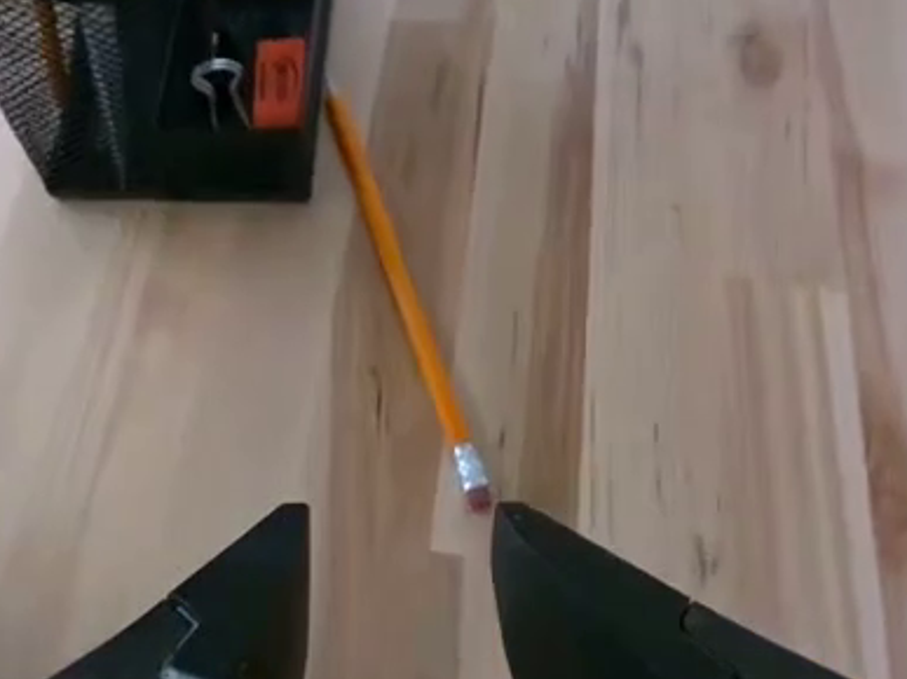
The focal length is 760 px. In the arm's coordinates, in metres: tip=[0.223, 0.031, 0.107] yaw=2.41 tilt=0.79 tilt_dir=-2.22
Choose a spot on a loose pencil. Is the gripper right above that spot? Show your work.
Loose pencil: pixel (404, 296)
Where the gripper would land: (416, 659)
Error right in the image ≈ -0.001 m
Error up in the image ≈ 0.122 m
Image right, in the arm's axes = (cos(yaw), sin(yaw)) = (cos(2.41), sin(2.41)) = (-0.744, 0.668)
Image up, in the arm's axes = (-sin(yaw), cos(yaw)) = (-0.668, -0.744)
Move = error right × image right + error up × image up = -0.001 × (-0.744, 0.668) + 0.122 × (-0.668, -0.744) = (-0.081, -0.091) m
Target = tip + move = (0.223, 0.031) + (-0.081, -0.091) = (0.142, -0.060) m
Length of the move = √((-0.081)² + (-0.091)²) = 0.122 m
Lined up (within 0.02 m)? 0.122 ≥ 0.02, so no
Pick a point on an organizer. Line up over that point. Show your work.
Organizer: pixel (155, 101)
Where the gripper would land: (416, 659)
Error right in the image ≈ -0.087 m
Error up in the image ≈ 0.188 m
Image right, in the arm's axes = (cos(yaw), sin(yaw)) = (cos(2.41), sin(2.41)) = (-0.744, 0.668)
Image up, in the arm's axes = (-sin(yaw), cos(yaw)) = (-0.668, -0.744)
Move = error right × image right + error up × image up = -0.087 × (-0.744, 0.668) + 0.188 × (-0.668, -0.744) = (-0.061, -0.198) m
Target = tip + move = (0.223, 0.031) + (-0.061, -0.198) = (0.162, -0.167) m
Length of the move = √((-0.061)² + (-0.198)²) = 0.207 m
Already lined up (within 0.02 m)? 0.207 ≥ 0.02, so no
